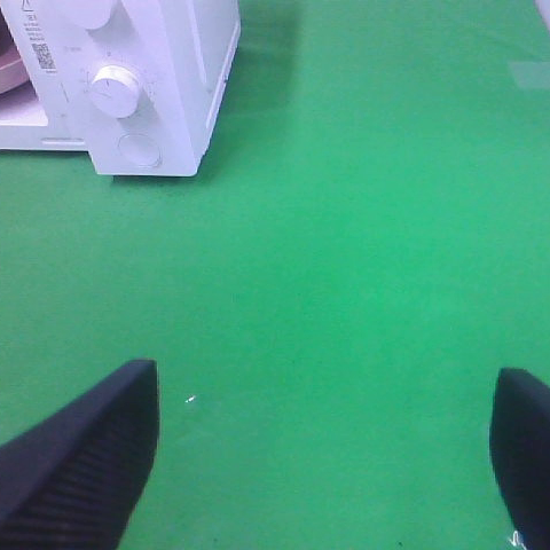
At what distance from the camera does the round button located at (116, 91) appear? Roughly 44.9 cm.
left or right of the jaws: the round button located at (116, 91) Left.
